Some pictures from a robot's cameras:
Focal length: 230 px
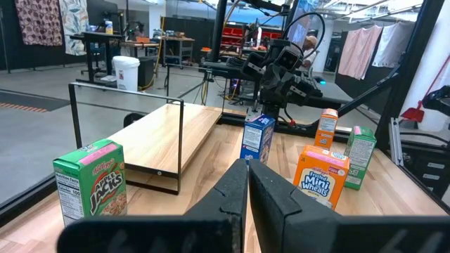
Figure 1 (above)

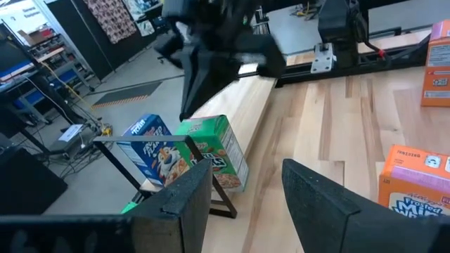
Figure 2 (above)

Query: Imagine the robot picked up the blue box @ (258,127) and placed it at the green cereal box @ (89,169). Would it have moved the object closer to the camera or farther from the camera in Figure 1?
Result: closer
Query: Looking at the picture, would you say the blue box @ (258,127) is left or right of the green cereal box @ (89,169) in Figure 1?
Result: right
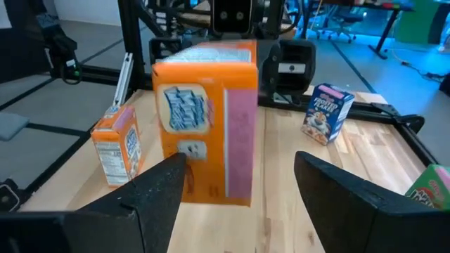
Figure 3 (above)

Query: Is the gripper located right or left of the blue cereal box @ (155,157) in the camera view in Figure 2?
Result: right
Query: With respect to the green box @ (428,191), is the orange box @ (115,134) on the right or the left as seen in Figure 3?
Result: left
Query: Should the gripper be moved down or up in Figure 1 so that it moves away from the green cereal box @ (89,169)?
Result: up
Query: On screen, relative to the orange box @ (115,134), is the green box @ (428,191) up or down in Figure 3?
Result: down
